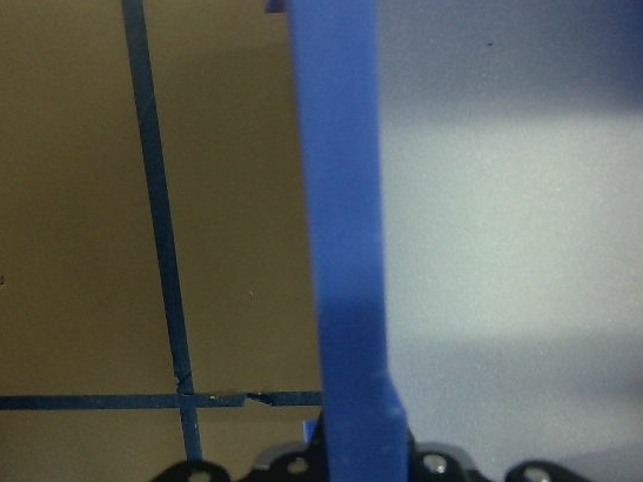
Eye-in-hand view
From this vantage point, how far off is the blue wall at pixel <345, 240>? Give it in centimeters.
~9.3 centimeters

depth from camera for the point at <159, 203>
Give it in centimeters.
~29.7 centimeters

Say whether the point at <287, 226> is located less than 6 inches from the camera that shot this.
no

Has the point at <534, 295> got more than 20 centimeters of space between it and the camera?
yes

